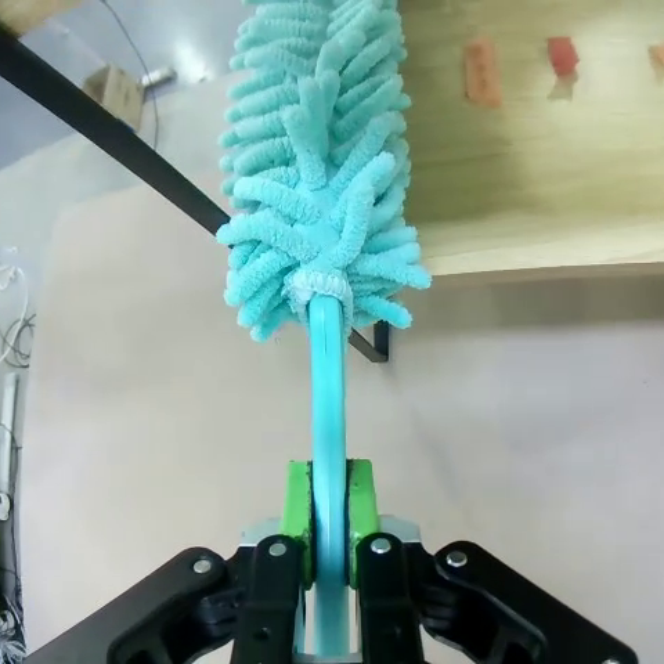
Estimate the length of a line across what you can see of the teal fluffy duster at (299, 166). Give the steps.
True size ≈ 5.7 cm
Edge pixels: (228, 172), (407, 157)
Size in the image = √((407 − 228)² + (172 − 157)²) = 180 px
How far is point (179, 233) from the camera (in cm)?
47.5
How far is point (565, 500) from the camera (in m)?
0.30
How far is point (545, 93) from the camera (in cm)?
20.6
